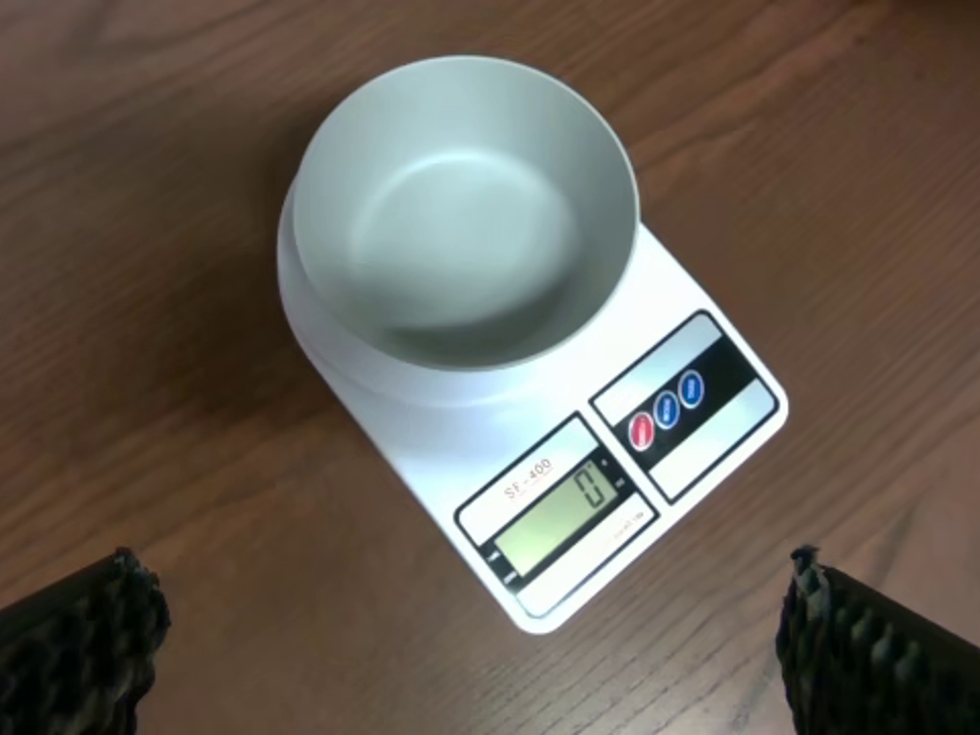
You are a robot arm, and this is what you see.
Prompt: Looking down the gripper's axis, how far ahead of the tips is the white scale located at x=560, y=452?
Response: ~6.3 in

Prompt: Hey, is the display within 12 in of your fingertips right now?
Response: yes

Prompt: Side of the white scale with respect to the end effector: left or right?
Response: right

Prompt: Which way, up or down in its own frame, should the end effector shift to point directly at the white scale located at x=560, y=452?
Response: down

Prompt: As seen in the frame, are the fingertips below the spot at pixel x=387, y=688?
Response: no

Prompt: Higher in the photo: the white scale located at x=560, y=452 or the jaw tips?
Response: the white scale located at x=560, y=452

